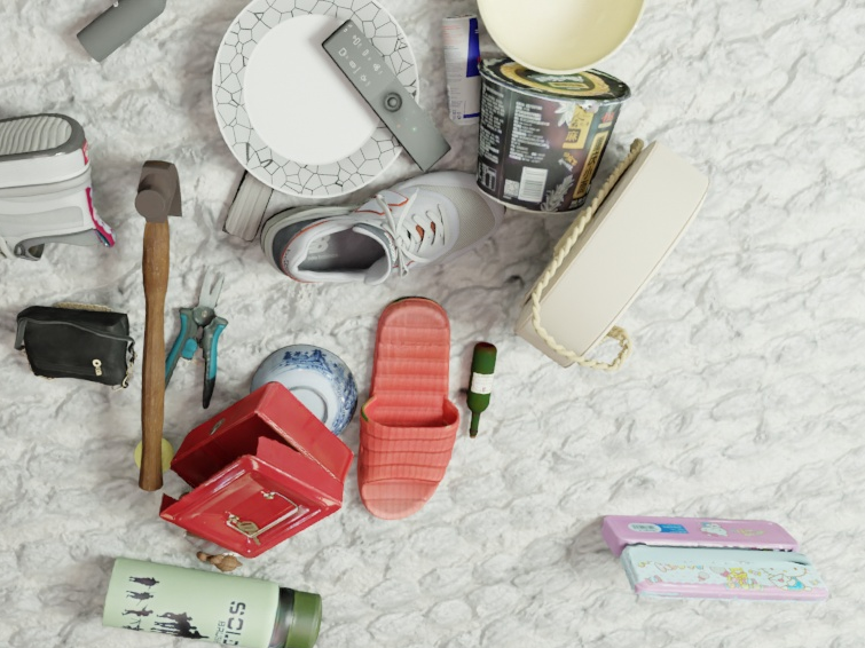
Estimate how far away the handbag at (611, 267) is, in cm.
95.9
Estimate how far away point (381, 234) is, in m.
0.930
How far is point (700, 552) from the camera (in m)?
1.119
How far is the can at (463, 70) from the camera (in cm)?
96.4
